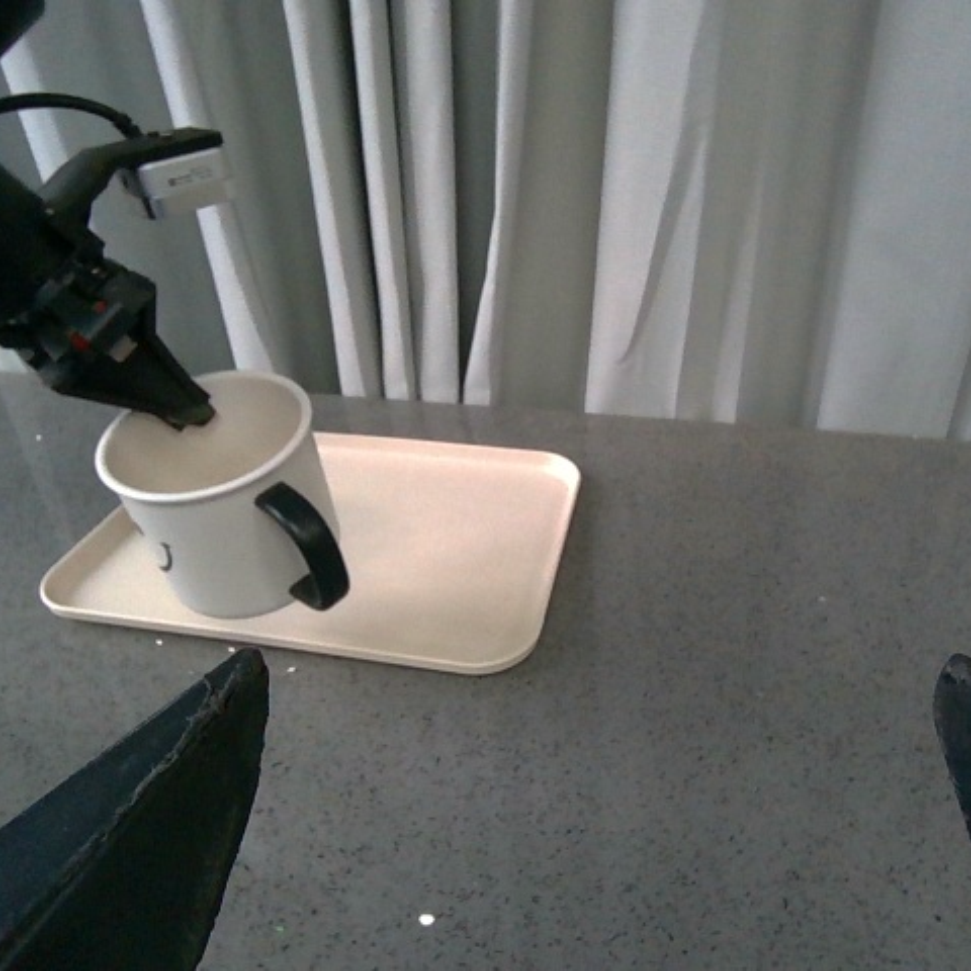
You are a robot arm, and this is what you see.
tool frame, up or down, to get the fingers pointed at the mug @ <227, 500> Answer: down
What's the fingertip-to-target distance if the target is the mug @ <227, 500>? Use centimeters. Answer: about 32.7 centimeters
